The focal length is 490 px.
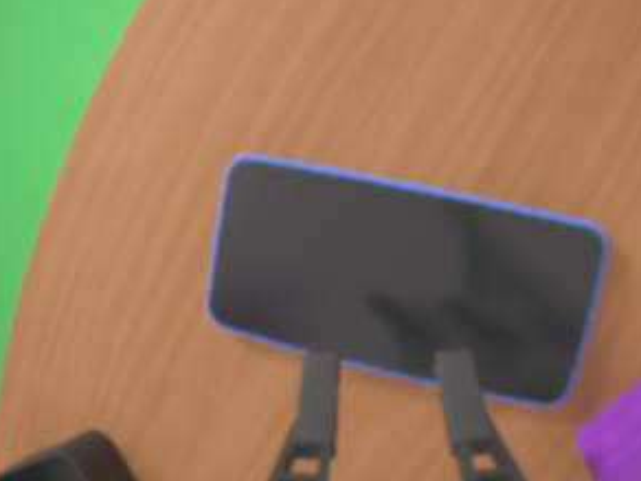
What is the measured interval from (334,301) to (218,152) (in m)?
0.077

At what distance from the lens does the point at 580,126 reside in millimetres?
154

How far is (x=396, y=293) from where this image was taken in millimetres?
169

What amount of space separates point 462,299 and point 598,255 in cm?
5.1

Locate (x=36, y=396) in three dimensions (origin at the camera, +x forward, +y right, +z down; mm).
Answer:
(239, -166, 88)

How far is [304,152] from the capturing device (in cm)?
18.3

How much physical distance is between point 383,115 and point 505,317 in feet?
0.280

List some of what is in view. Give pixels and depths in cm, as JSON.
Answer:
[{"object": "phone", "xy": [405, 275], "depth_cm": 16.8}]

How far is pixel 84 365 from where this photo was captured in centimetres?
22.5

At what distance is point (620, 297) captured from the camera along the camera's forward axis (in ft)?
0.504

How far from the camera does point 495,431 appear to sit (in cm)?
10.1

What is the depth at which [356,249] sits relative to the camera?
172 mm

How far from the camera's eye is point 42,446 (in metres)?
0.243

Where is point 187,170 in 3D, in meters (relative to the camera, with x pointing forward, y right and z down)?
(0.198, -0.056, -0.029)
